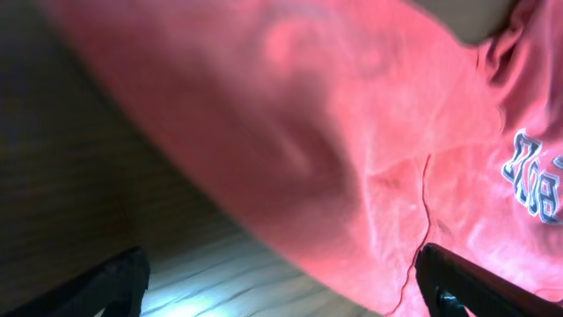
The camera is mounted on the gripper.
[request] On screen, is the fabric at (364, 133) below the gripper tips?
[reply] no
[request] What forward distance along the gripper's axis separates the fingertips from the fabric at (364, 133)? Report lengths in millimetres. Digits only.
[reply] 74
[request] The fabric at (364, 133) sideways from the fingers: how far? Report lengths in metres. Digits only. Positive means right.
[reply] +0.044
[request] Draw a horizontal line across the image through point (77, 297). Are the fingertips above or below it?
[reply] above
